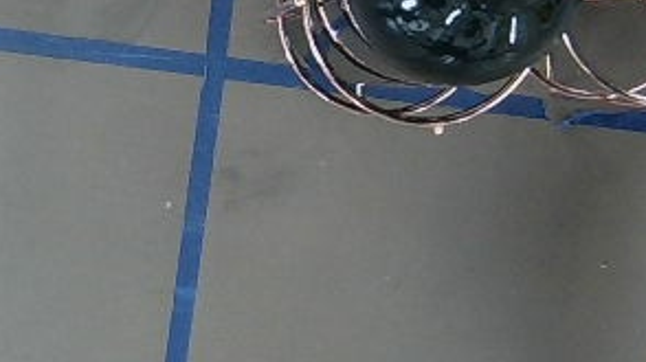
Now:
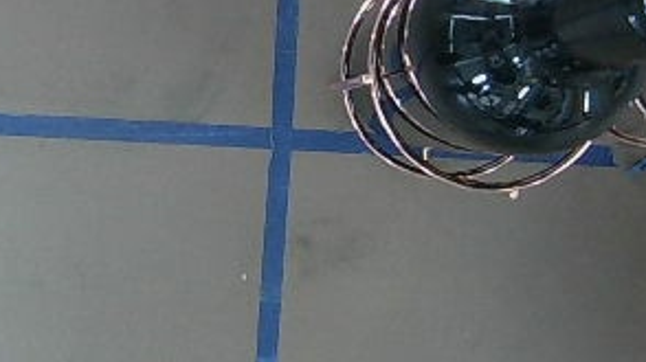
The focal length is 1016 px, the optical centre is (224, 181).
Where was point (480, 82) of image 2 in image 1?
[410, 6]
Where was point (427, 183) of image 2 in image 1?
[357, 119]
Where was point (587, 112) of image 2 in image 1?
[513, 43]
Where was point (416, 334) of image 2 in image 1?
[337, 273]
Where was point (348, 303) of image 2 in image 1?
[271, 238]
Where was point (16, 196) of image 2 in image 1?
out of view
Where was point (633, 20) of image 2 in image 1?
out of view
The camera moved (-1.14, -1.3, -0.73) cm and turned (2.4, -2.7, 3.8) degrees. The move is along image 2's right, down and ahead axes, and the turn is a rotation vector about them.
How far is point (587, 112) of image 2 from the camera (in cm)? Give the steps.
Match in image 1: (513, 43)
Lens distortion: small
Corrected for the turn = (513, 43) rotated by (-2.4, 2.7, -3.8) degrees = (555, 64)
Shift in y = 64 - 112 = -48 px
Pixels from centre = 64 - 181 = -117 px
Depth = (focal length * move down - pixels from centre * move ahead) / shift = (1016 * (-1.3) - (-117) * (-0.73)) / (-48) = (-1320.8 - 85.41) / (-48) = -1406.21 / (-48) = 29.3 cm
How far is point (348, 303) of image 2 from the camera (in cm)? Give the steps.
Match in image 1: (271, 238)
Lens distortion: small
Corrected for the turn = (271, 238) rotated by (-2.4, 2.7, -3.8) degrees = (324, 276)
Shift in y = 276 - 303 = -27 px
Pixels from centre = 276 - 181 = 95 px
Depth = (focal length * move down - pixels from centre * move ahead) / shift = (1016 * (-1.3) - 95 * (-0.73)) / (-27) = (-1320.8 - (-69.35)) / (-27) = -1251.45 / (-27) = 46.4 cm
